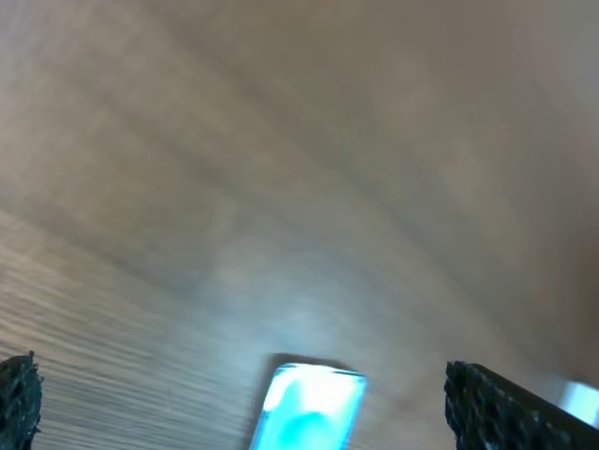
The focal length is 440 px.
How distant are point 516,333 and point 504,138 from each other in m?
0.187

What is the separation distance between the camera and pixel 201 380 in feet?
0.685

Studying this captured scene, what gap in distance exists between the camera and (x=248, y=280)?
0.220 m

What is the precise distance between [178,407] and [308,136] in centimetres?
15.1

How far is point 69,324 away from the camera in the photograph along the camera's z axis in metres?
0.165

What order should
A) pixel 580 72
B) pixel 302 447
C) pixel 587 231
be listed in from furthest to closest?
1. pixel 587 231
2. pixel 580 72
3. pixel 302 447

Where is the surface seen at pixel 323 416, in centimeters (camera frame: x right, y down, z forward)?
(1.4, 11.2, 25.6)

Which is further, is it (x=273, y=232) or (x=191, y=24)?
(x=273, y=232)

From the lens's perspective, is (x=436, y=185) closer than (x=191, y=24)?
No

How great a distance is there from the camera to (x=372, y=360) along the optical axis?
29.4 centimetres

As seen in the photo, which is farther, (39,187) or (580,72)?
(580,72)

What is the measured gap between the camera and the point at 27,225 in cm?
15.1

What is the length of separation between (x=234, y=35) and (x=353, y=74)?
78mm

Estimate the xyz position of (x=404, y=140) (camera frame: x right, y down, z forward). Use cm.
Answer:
(6.6, -5.3, 28.6)

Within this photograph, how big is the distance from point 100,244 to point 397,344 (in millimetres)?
218

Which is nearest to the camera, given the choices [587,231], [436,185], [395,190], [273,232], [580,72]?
[273,232]

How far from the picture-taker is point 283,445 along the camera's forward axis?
242 millimetres

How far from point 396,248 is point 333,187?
7.3 cm

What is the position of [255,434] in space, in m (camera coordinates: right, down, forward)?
(-0.024, 0.115, 0.236)

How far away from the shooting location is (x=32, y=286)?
0.154 m

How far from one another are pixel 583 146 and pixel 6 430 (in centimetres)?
52.8

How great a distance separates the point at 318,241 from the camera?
0.248 meters

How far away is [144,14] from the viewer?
17.1 centimetres
